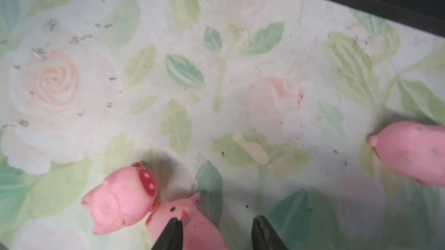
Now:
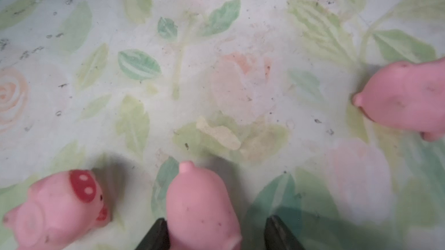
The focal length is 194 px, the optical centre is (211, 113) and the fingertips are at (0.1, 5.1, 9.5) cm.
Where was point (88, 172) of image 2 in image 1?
[147, 170]
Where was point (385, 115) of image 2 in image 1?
[393, 162]
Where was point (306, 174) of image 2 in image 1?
[319, 194]
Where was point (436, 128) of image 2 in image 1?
[430, 181]
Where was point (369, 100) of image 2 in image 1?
[383, 146]
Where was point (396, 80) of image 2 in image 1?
[410, 139]
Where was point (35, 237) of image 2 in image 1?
[111, 218]
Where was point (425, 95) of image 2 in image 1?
[429, 156]
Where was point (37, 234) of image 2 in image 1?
[113, 216]
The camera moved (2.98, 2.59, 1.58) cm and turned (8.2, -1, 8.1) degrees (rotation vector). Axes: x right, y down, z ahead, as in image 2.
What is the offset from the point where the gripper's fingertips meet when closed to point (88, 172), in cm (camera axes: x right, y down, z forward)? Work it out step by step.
Match in image 1: (147, 170)
Lens distortion: small
With the camera's turn undone = (147, 170) rotated by (-8.2, 1, -8.1) degrees = (158, 210)
Shift in x = 158 − 88 = 70 px
Pixels from centre = 158 − 211 = -53 px
Depth = (focal length × move right − pixels from centre × move ahead) ÷ shift = (194 × 2.98 − (-53) × 1.58) ÷ 70 = (578.12 − (-83.74)) ÷ 70 = 661.86 ÷ 70 = 9.5 cm
Right of the camera ≈ -6.0 cm
Down from the camera ≈ 2.7 cm
Offset = (right, down, depth) − fingertips = (-6.0, 2.7, 9.5) − (0.1, 5.1, 9.5) = (-6.1, -2.4, 0.0) cm
Would the fingertips close on that exact spot? no
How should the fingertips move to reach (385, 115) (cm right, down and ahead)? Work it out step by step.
Match in image 1: (393, 162)
Lens distortion: small
With the camera's turn undone = (393, 162) rotated by (-8.2, 1, -8.1) degrees = (414, 165)
Shift in y = 165 − 115 = 50 px
Pixels from centre = 165 − 113 = 52 px
Depth = (focal length × move down − pixels from centre × move ahead) ÷ shift = (194 × 2.59 − 52 × 1.58) ÷ 50 = (502.46 − 82.16) ÷ 50 = 420.3 ÷ 50 = 8.4 cm
Right of the camera = (x − centre x) × depth ÷ focal length = (385 − 211) × 8.4 ÷ 194 = 7.5 cm
Down from the camera = (y − centre y) × depth ÷ focal length = (115 − 113) × 8.4 ÷ 194 = 0.1 cm
Offset = (right, down, depth) − fingertips = (7.5, 0.1, 8.4) − (0.1, 5.1, 9.5) = (7.4, -5.0, -1.1) cm
Would the fingertips close on that exact spot? no
